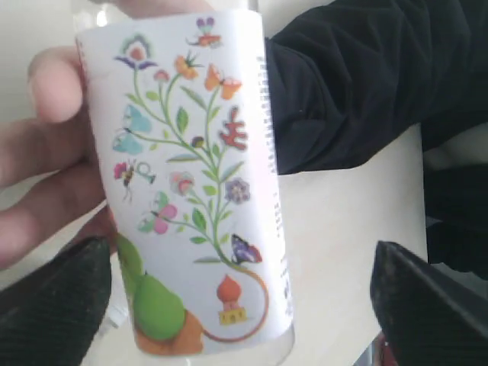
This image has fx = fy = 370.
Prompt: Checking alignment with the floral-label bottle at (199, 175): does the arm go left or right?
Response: left

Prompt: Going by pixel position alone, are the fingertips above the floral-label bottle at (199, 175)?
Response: no

